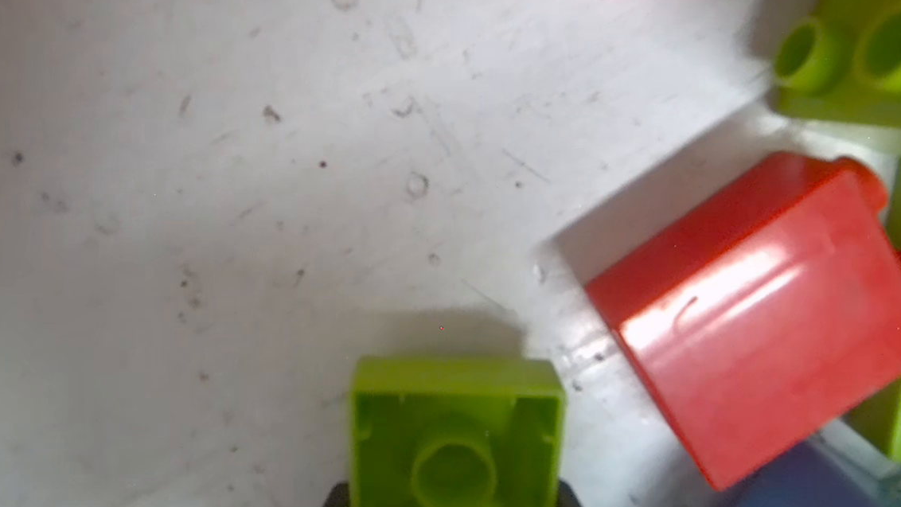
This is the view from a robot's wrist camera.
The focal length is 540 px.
A pointer held at the green brick at pixel (453, 423) should indicate the red lego at pixel (761, 310). Which way in the image does it aim horizontally, right or left? Return JSON.
=> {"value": "right"}
In the horizontal range covered by the red lego at pixel (761, 310) and the green brick at pixel (453, 423), is the red lego at pixel (761, 310) at the left or right end? Return JSON.
=> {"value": "right"}
